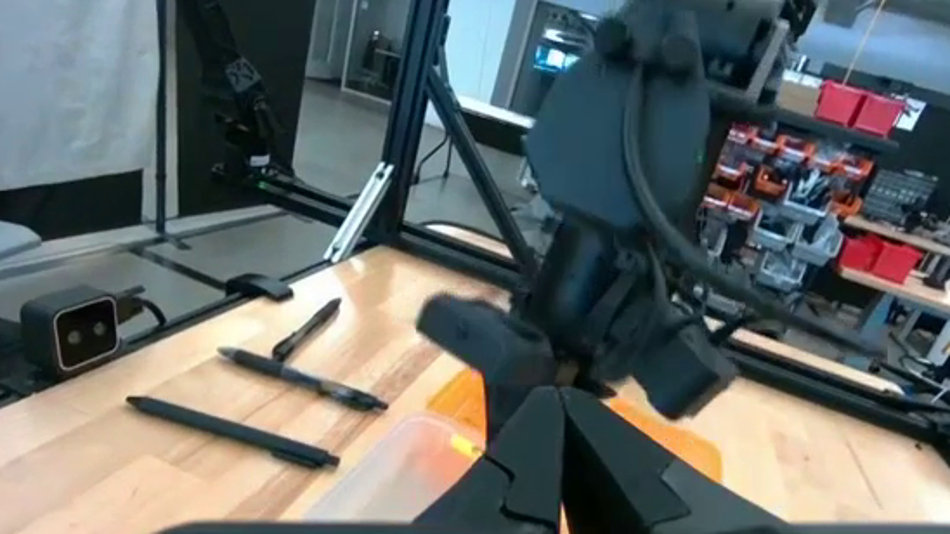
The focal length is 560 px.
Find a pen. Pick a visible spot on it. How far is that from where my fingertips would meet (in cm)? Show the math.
Where the fingertips would meet: at (556, 407), depth ≈ 10.9 cm
Pen: at (288, 449), depth ≈ 36.0 cm
Ahead = object depth - fingertip depth = 36.0 - 10.9 = 25.1 cm
Right of the fingertips ≈ -14.8 cm
Down from the fingertips ≈ 7.0 cm
Distance = sqrt(ahead^2 + right^2 + down^2) = sqrt(25.1^2 + (-14.8)^2 + 7.0^2) = 30.0 cm
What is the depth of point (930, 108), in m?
3.59
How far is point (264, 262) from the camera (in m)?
2.52
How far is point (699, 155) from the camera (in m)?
0.19
